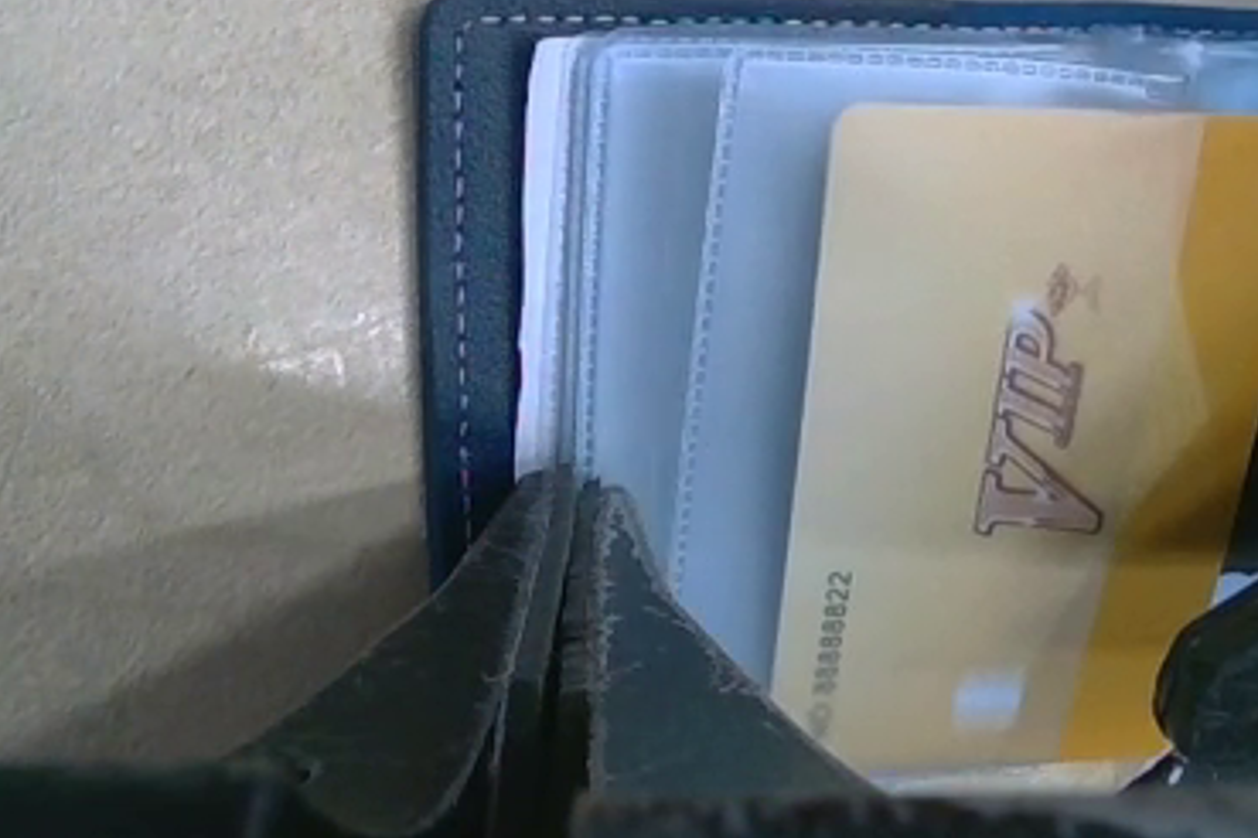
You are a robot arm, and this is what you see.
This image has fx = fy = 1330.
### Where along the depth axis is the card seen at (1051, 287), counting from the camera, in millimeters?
145 millimeters.

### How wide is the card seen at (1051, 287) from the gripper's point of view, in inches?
2.1 inches.

